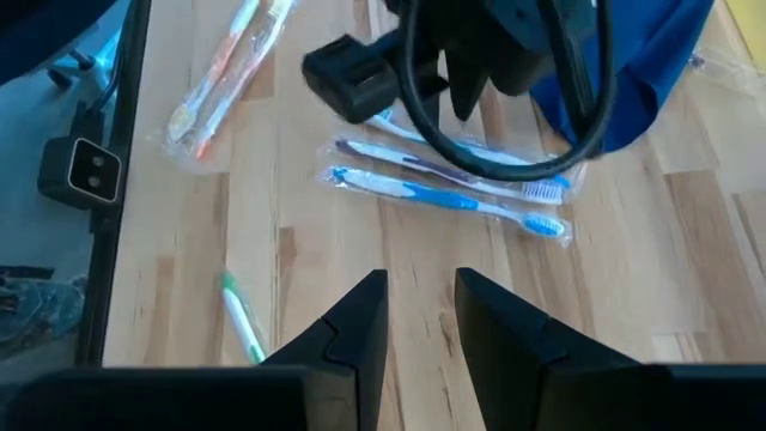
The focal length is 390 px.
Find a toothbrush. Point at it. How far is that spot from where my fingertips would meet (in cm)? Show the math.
Where the fingertips would meet: pixel (428, 281), depth ≈ 10.9 cm
Toothbrush: pixel (543, 225), depth ≈ 28.4 cm
Ahead = object depth - fingertip depth = 28.4 - 10.9 = 17.5 cm
Right of the fingertips ≈ 10.2 cm
Down from the fingertips ≈ -1.1 cm
Straight-line distance = √(ahead² + right² + down²) = √(17.5² + 10.2² + (-1.1)²) = 20.3 cm
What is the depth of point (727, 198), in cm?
29.3
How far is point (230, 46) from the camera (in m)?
0.371
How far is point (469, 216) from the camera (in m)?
0.304
